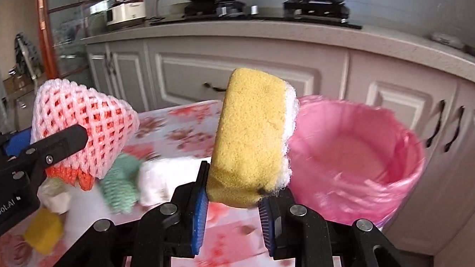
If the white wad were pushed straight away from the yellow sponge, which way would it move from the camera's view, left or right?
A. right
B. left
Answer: B
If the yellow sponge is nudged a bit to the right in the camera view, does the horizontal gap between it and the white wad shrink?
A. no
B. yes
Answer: A
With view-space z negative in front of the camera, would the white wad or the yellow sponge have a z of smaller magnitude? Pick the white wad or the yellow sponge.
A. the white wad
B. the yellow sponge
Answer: B
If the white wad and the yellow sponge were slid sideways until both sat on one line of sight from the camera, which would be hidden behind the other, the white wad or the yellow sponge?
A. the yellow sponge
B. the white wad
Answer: B
